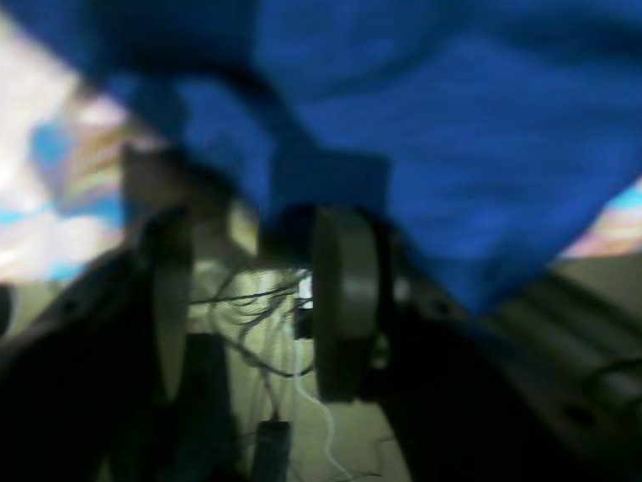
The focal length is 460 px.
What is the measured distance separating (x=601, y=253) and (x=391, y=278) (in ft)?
0.497

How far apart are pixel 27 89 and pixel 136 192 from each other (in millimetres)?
46

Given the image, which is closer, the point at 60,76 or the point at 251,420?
the point at 60,76

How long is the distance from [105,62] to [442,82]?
11.3cm

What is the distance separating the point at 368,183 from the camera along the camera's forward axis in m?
0.174

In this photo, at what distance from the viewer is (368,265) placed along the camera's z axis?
3.60 inches

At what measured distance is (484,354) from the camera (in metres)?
0.073

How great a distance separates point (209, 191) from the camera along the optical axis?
0.161 meters

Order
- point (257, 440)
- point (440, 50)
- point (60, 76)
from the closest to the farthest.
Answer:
point (60, 76), point (440, 50), point (257, 440)

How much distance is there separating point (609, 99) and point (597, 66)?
0.013m

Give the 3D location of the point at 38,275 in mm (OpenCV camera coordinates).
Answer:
(-105, 12, 157)

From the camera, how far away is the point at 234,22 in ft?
0.481

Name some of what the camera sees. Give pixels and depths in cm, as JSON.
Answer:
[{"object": "floor", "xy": [377, 469], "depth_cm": 125.7}]

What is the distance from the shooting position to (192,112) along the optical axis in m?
0.152

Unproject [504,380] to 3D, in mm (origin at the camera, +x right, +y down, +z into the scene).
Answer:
(26, 20, 68)

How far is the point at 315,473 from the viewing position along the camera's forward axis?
1.220 meters

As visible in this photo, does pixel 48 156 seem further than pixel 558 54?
No

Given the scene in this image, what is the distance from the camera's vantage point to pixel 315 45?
0.154 meters
